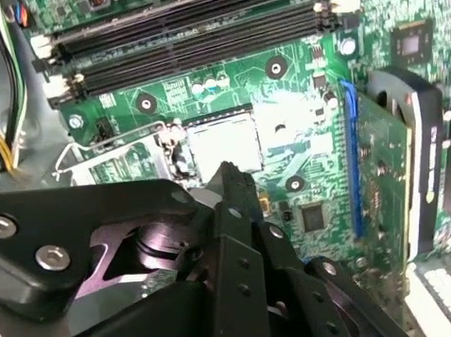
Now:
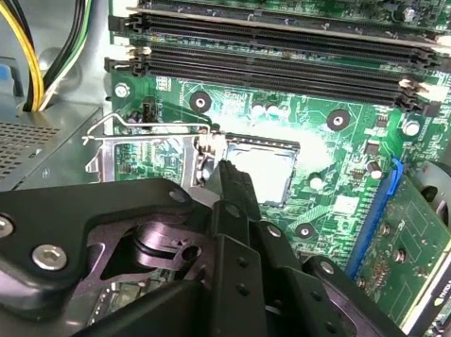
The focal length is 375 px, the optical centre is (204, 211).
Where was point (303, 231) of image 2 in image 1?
[294, 185]
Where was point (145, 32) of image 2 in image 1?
[71, 62]
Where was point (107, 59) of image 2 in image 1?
[49, 99]
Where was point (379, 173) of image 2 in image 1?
[335, 100]
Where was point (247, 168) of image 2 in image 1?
[213, 146]
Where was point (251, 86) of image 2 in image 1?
[183, 70]
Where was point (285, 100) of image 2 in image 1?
[219, 70]
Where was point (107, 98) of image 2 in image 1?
[69, 134]
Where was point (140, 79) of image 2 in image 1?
[85, 105]
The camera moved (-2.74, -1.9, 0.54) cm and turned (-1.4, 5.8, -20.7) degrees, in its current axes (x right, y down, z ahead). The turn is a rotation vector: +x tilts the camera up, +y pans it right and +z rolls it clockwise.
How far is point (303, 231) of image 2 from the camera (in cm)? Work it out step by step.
Match in image 1: (294, 185)
Lens distortion: small
Without the rotation = (294, 185) rotated by (1.4, -5.8, 20.7) degrees = (260, 203)
Shift in x = 260 − 303 = -43 px
Pixels from centre = 260 − 204 = 56 px
Depth = (focal length × move right − pixels from centre × move ahead) / shift = (375 × (-2.74) − 56 × 0.54) / (-43) = (-1027.5 − 30.24) / (-43) = -1057.74 / (-43) = 24.6 cm
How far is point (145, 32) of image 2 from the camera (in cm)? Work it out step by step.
Match in image 1: (71, 62)
Lens distortion: small
Without the rotation = (71, 62) rotated by (1.4, -5.8, 20.7) degrees = (93, 0)
Shift in x = 93 − 145 = -52 px
Pixels from centre = 93 − 204 = -111 px
Depth = (focal length × move right − pixels from centre × move ahead) / shift = (375 × (-2.74) − (-111) × 0.54) / (-52) = (-1027.5 − (-59.94)) / (-52) = -967.56 / (-52) = 18.6 cm
